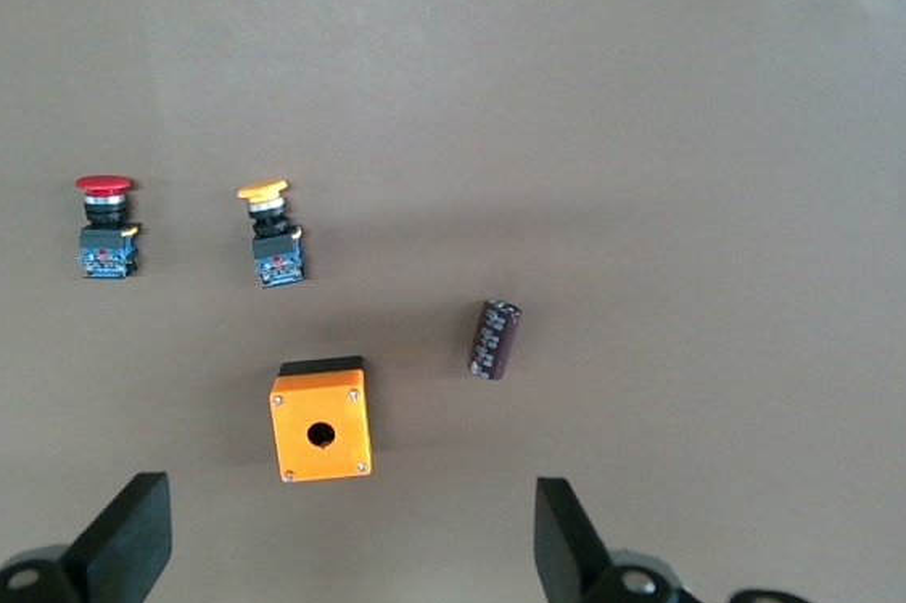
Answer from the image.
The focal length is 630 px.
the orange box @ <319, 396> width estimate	7.3 cm.
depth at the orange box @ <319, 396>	48.1 cm.
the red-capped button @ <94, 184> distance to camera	47.1 cm.
